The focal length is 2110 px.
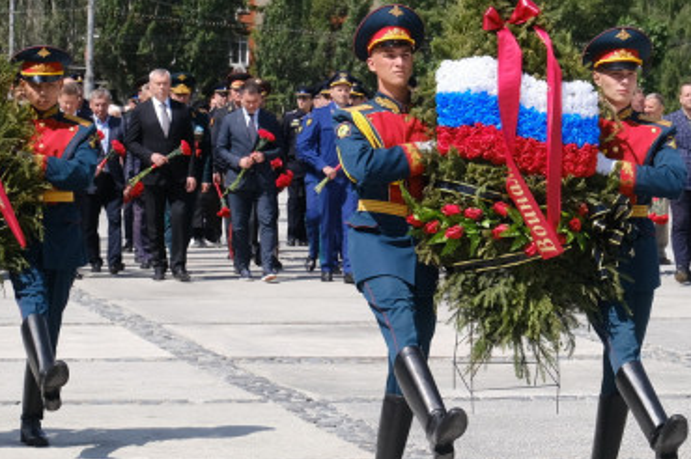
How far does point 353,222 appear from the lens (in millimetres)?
7832

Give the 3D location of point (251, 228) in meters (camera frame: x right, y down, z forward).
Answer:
(-0.90, -0.01, 20.25)

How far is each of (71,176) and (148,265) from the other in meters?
11.4

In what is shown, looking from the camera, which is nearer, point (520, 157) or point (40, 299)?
point (520, 157)

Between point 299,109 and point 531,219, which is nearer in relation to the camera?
point 531,219

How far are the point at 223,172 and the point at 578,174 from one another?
13.2m

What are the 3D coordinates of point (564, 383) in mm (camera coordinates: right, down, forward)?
(1259, 884, 12072)

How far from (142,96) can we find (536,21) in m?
12.9

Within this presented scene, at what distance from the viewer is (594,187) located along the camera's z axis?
774cm

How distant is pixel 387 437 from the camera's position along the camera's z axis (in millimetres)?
7900

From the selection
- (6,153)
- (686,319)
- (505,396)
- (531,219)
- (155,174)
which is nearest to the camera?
(531,219)

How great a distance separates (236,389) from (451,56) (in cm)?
412

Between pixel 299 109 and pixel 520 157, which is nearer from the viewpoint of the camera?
pixel 520 157

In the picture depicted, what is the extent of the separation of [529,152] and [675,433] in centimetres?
113

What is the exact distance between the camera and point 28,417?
950 centimetres

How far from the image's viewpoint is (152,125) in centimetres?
2002

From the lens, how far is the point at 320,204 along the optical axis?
19.6m

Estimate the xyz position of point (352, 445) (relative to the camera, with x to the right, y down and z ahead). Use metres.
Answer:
(0.03, 0.97, 9.53)

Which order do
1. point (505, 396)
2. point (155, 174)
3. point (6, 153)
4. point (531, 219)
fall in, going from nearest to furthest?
point (531, 219) → point (6, 153) → point (505, 396) → point (155, 174)

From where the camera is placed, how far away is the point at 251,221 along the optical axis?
20032 mm

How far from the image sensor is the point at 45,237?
9517 mm

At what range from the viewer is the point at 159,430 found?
998 cm

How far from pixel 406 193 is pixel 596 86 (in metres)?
0.92
